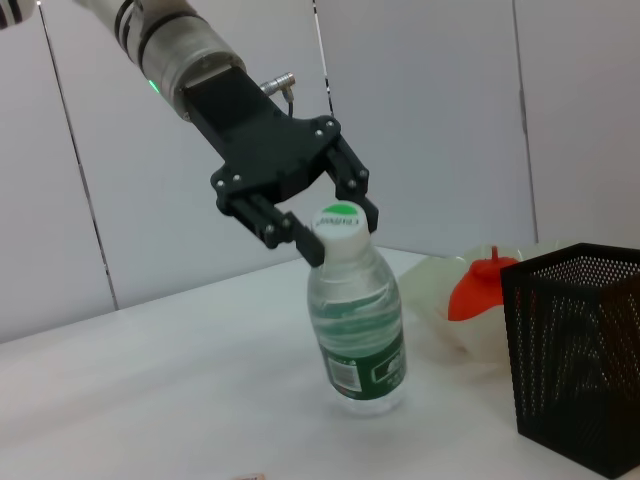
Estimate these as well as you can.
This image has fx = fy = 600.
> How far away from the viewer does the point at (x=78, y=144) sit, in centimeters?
Approx. 83.6 cm.
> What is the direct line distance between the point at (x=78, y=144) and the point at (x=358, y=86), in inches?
Approx. 16.3 in.
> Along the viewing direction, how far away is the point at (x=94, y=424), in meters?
Approx. 0.510 m.
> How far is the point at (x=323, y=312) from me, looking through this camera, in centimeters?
Approx. 40.1 cm.
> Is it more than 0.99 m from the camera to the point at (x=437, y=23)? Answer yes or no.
No.
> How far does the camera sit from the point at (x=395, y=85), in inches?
Approx. 33.6 in.
